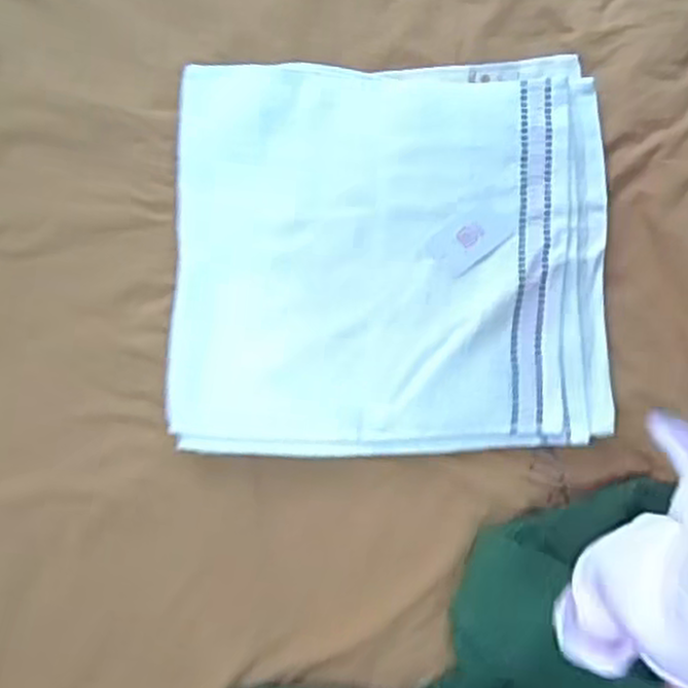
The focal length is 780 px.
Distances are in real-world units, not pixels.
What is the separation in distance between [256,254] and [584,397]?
295 mm

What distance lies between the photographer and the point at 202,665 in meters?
0.62

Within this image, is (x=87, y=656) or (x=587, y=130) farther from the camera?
(x=587, y=130)

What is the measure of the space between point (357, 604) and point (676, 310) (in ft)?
1.19

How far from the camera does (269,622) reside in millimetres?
638

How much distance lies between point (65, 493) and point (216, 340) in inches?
6.76

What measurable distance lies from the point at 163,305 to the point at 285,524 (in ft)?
0.70

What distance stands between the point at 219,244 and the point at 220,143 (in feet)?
0.28

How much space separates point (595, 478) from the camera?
663mm

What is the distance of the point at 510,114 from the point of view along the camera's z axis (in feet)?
2.21

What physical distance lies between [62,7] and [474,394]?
496mm

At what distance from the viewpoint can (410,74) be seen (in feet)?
2.23

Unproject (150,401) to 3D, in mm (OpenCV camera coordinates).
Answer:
(-164, 48, 657)

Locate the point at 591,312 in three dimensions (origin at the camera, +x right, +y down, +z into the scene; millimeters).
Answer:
(207, -28, 664)

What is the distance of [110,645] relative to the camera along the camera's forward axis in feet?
2.02

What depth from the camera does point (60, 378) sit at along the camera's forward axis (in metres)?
0.64

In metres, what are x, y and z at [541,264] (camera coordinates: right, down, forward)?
(0.165, -0.068, 0.660)

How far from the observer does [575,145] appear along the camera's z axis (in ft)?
2.22

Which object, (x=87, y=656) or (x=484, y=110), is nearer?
(x=87, y=656)

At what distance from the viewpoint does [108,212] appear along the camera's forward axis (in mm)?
659
